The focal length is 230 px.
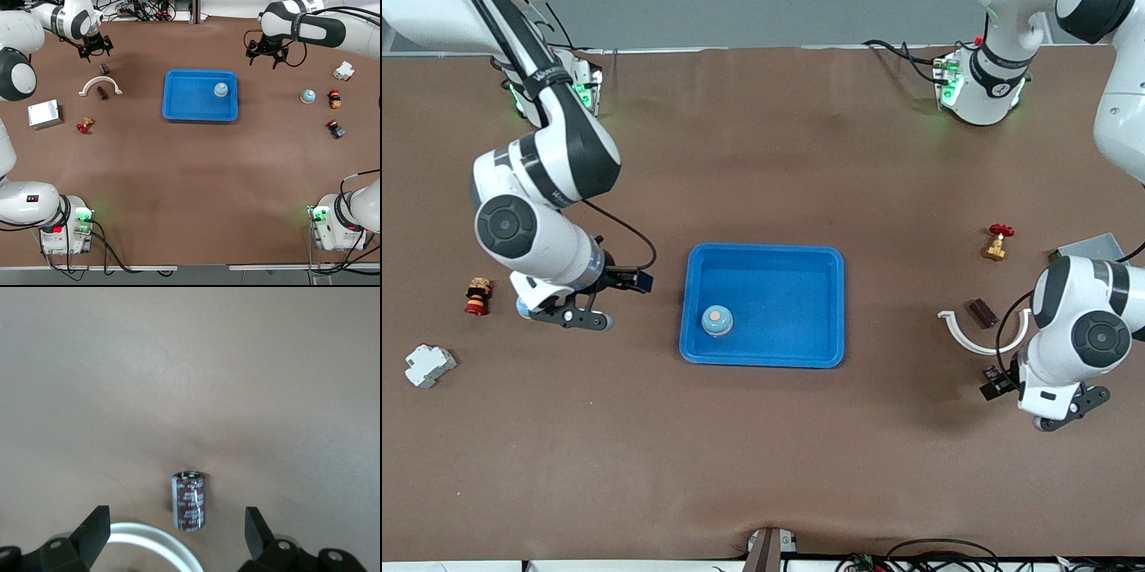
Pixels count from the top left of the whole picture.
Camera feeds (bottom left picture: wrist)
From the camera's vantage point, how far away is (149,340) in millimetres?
211

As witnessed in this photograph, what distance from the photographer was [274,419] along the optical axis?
206 mm

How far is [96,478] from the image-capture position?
0.235 metres

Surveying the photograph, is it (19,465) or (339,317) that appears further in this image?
(19,465)

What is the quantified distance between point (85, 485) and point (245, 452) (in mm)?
166

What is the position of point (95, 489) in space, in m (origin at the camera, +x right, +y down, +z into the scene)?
(-0.100, 0.060, 0.237)

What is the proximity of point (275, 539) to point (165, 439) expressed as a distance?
135mm

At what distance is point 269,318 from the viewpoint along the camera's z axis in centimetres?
19.6

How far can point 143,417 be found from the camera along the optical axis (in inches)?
8.69

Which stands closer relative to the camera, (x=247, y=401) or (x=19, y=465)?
(x=247, y=401)

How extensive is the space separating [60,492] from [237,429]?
195 millimetres

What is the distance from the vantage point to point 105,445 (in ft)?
0.752

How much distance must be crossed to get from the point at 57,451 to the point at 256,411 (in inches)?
8.02

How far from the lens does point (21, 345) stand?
8.93 inches

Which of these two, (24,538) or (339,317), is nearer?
(339,317)

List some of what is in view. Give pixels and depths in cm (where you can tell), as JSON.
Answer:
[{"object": "capacitor", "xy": [188, 503], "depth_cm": 19.8}, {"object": "white half ring", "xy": [149, 540]}]

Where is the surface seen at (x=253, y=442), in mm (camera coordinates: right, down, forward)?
(57, 9, 211)

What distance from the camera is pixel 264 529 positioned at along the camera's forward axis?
12.0 centimetres
